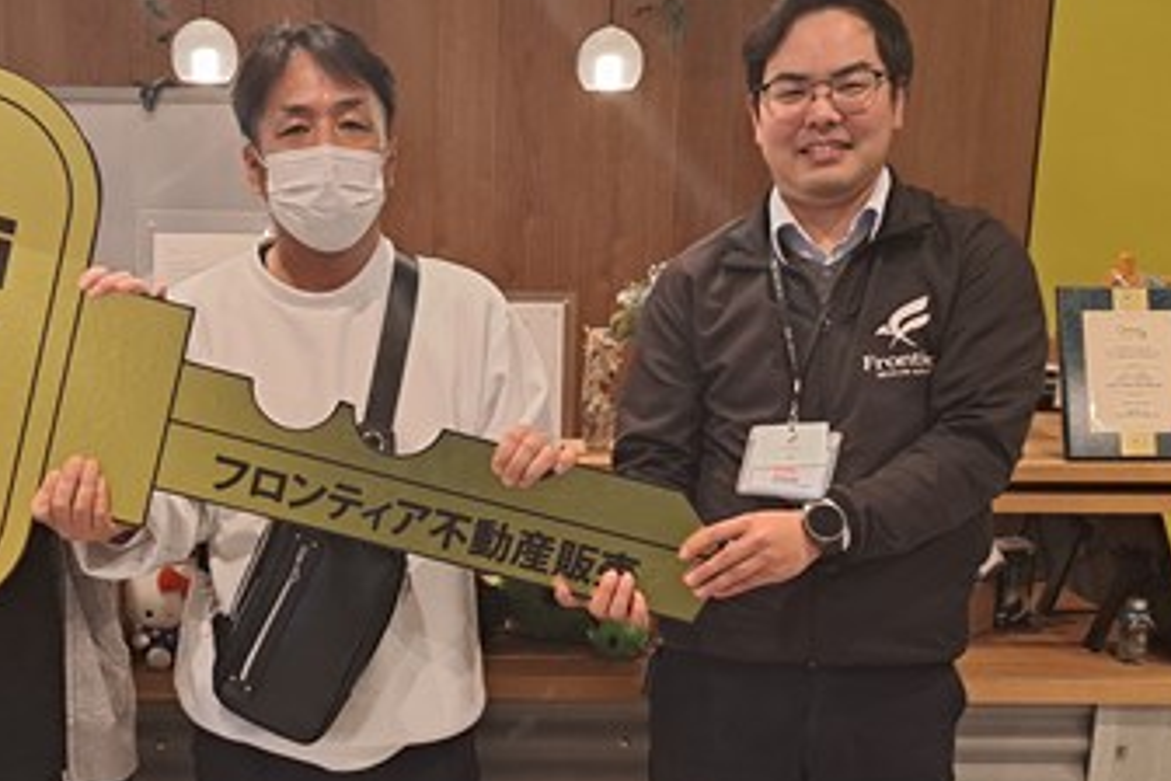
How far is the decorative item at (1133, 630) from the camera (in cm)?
251.6
